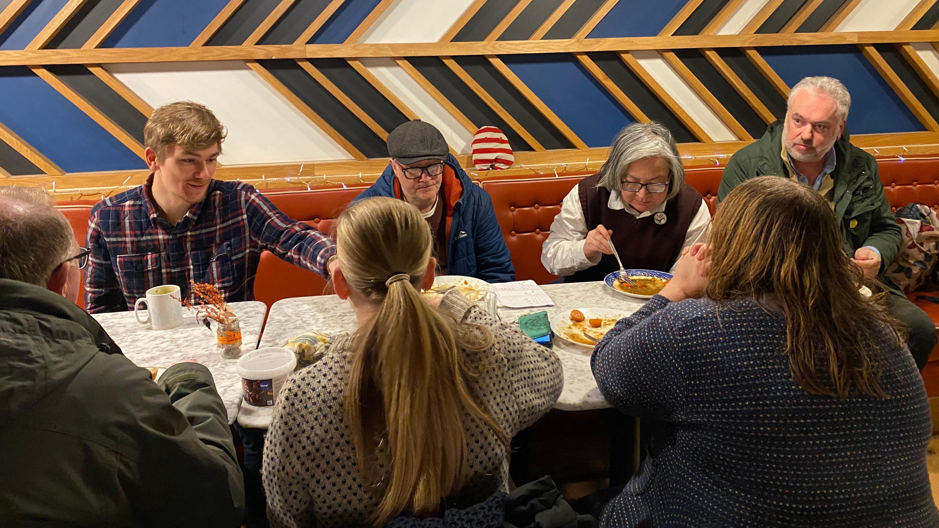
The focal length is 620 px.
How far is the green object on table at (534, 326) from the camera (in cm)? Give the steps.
Endpoints: (520, 328), (549, 321)
True size ≈ 8.2 cm
Size in pixels = √((549 − 520)² + (328 − 321)²) = 30 px
Distance = focal length × true size ÷ size in pixels = 620 × 8.2 ÷ 30 = 169.5 cm
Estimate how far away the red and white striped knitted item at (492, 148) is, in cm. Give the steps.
Endpoints: (491, 126), (491, 169)
True size ≈ 24.8 cm
Size in pixels = 169 − 126 = 43 px
Distance = focal length × true size ÷ size in pixels = 620 × 24.8 ÷ 43 = 357.6 cm
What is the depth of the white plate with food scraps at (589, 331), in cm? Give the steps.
Endpoints: (555, 315), (629, 315)
True size ≈ 21.0 cm
Size in pixels = 629 − 555 = 74 px
Distance = focal length × true size ÷ size in pixels = 620 × 21.0 ÷ 74 = 175.9 cm
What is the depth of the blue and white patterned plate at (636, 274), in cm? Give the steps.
Endpoints: (606, 276), (670, 280)
True size ≈ 23.1 cm
Size in pixels = √((670 − 606)² + (280 − 276)²) = 64 px
Distance = focal length × true size ÷ size in pixels = 620 × 23.1 ÷ 64 = 223.8 cm
